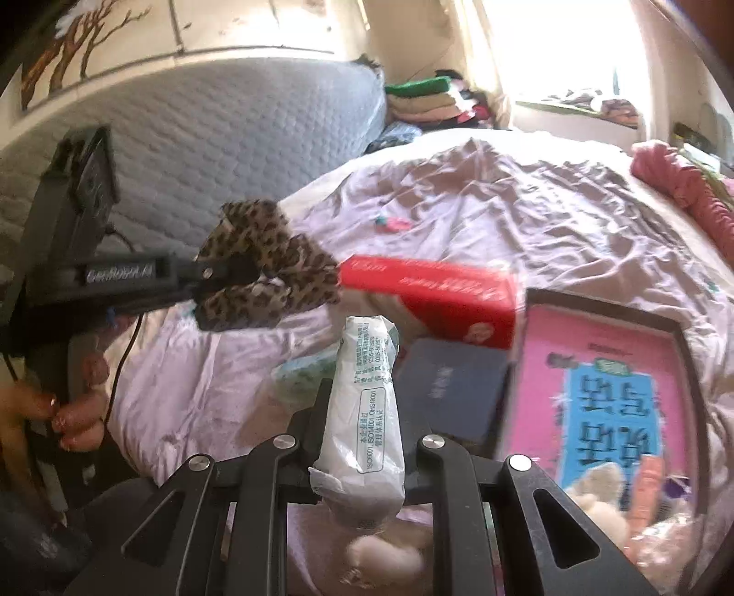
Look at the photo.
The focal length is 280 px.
**What's the z-distance of the dark blue box @ (450, 390) from the camera?**
178 millimetres

**What's the z-distance of the surface at (432, 383) from the camera?**
186 millimetres

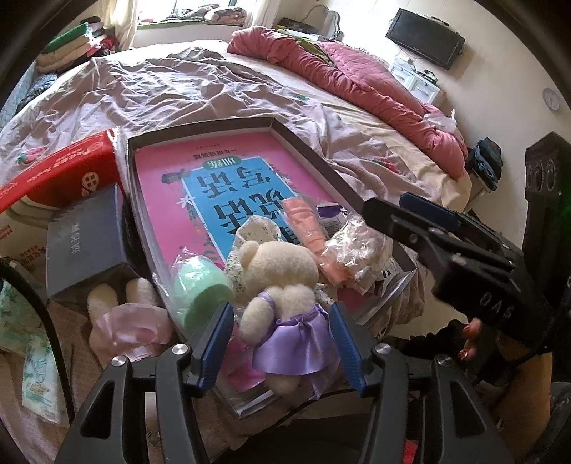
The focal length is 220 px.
**What's the z-distance of the purple dress @ (294, 347) from the camera?**
110 millimetres

**What's the z-distance of the surface at (408, 211) from the camera?**
109 millimetres

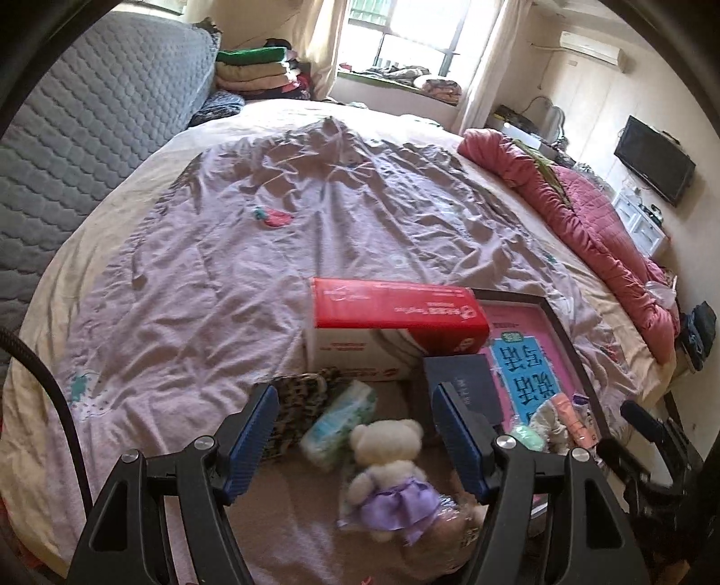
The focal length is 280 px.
**What's the z-distance of the red-and-white tissue box @ (396, 324) from the camera?**
237 millimetres

**What's the z-distance of the purple dress @ (400, 507) from the camera?**
161 millimetres

